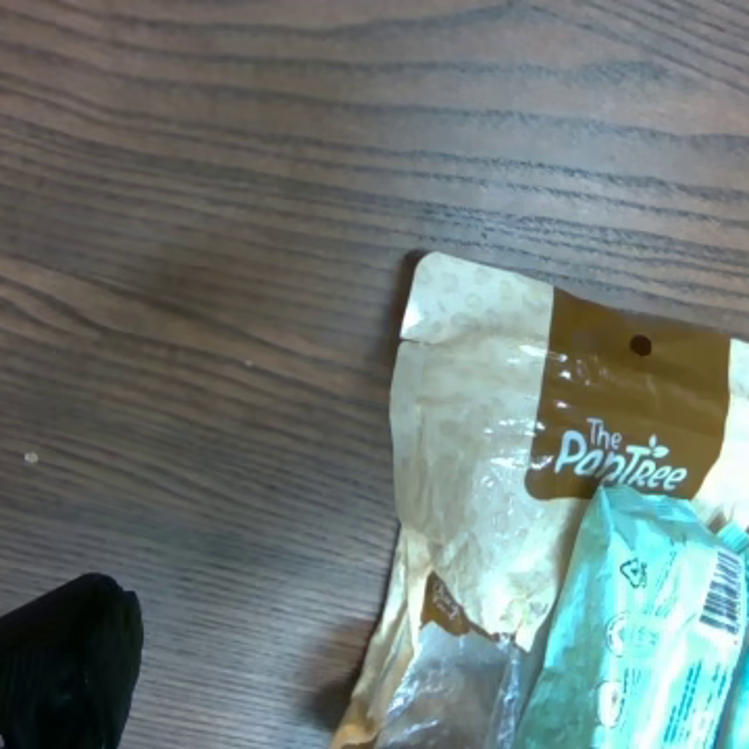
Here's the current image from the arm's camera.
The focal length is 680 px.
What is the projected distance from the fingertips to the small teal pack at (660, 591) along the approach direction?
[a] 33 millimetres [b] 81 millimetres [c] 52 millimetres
[b]
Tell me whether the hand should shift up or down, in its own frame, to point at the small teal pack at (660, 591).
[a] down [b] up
[a]
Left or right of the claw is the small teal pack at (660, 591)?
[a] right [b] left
[a]
